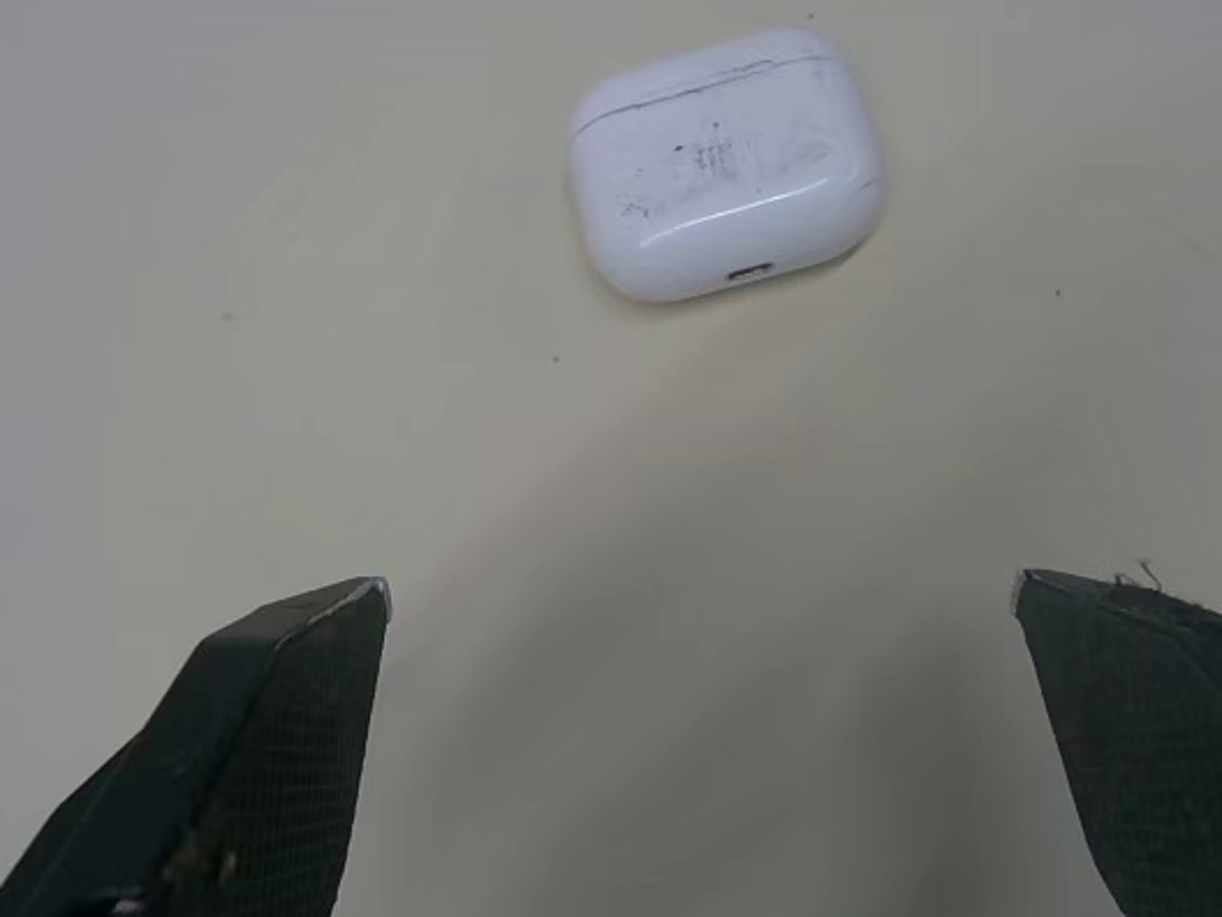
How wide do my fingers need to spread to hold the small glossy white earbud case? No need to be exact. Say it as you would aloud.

Five centimetres

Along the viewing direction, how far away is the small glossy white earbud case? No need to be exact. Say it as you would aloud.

Fourteen centimetres

